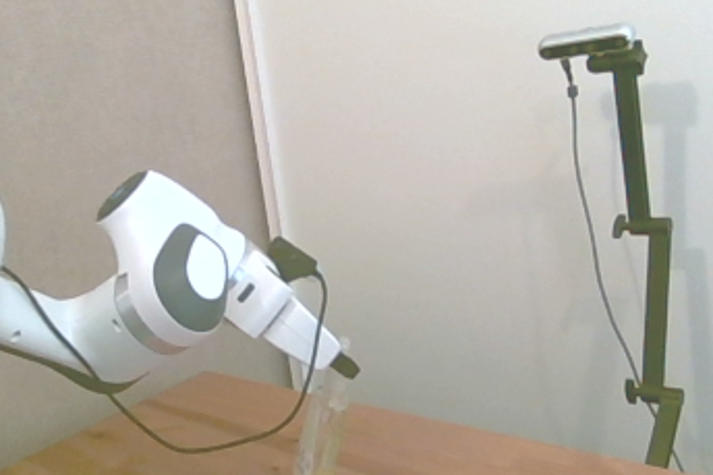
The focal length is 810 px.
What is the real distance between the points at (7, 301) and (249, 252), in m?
0.245
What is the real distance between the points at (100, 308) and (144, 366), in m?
0.065
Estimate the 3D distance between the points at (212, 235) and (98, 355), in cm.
14.8
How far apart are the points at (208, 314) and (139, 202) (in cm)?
12.6
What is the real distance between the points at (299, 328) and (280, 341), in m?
0.022
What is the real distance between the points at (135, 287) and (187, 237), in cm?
6.2
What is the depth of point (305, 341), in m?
0.799
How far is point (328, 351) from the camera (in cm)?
81.2
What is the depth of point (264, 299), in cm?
78.3
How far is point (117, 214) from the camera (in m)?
0.742
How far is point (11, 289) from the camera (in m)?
0.686
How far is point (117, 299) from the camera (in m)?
0.715
